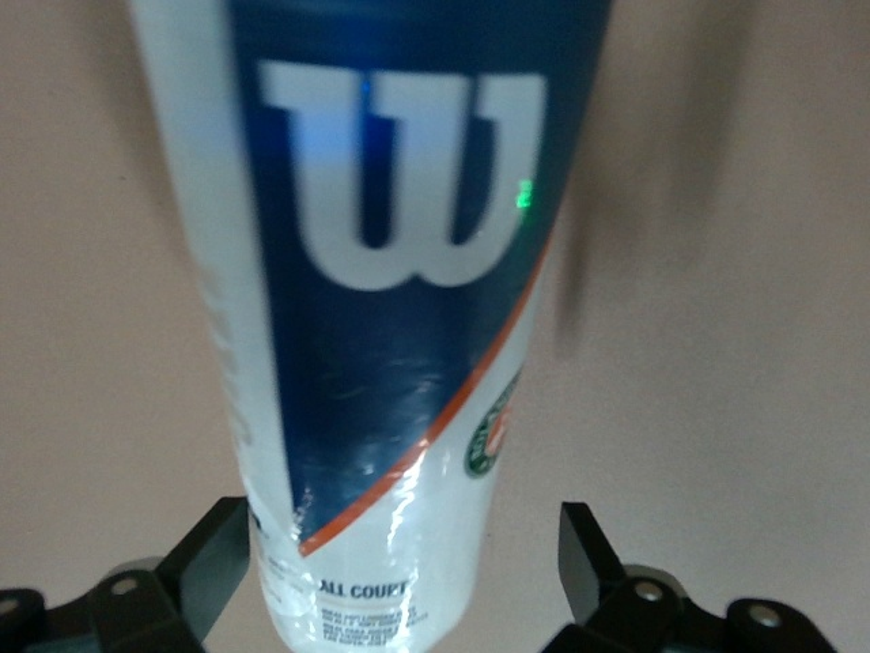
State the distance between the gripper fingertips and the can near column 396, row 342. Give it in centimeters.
9.1
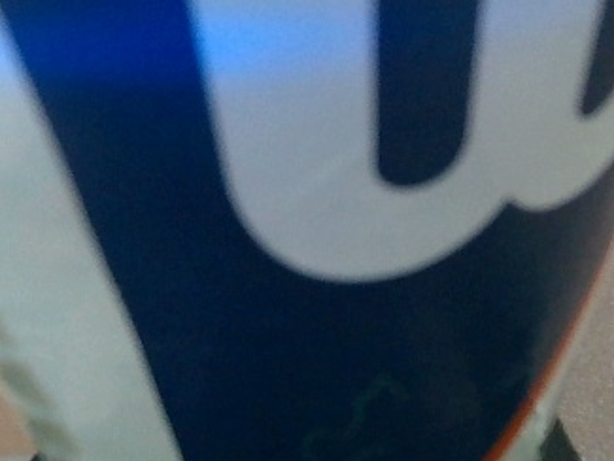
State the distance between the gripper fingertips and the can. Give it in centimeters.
11.2
